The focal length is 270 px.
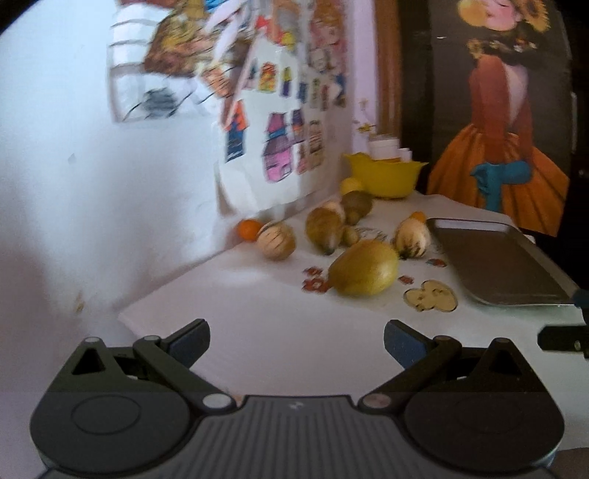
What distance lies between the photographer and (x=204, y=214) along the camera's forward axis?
1.046 feet

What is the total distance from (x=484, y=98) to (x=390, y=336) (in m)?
1.039

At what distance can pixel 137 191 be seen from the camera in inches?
8.93

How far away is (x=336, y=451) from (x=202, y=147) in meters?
0.317

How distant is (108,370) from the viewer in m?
0.063

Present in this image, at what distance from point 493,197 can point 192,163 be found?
1014mm

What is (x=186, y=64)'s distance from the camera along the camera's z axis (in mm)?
224

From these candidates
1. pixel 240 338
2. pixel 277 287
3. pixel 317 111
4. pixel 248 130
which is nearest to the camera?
pixel 240 338

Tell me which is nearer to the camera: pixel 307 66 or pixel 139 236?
pixel 139 236

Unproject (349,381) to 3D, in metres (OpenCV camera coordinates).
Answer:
(0.037, 0.089, 0.176)

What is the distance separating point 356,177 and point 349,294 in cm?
46.9

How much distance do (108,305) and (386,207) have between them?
0.565 meters

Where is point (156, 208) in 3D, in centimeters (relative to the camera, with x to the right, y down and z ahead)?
(-14.5, -4.9, 25.4)

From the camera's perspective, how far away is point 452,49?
0.660m

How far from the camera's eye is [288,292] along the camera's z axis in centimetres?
27.9

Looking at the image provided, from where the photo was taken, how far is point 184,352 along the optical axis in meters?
0.103

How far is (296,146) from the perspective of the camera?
0.453 metres

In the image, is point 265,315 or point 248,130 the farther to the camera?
point 248,130

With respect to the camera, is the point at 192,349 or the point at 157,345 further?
the point at 192,349

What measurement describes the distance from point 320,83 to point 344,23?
29.4 cm

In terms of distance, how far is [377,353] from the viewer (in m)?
0.200

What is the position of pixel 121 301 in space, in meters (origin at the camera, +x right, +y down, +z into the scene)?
(-0.175, 0.046, 0.230)

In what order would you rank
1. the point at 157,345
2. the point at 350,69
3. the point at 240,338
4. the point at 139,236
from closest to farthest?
the point at 157,345 < the point at 240,338 < the point at 139,236 < the point at 350,69
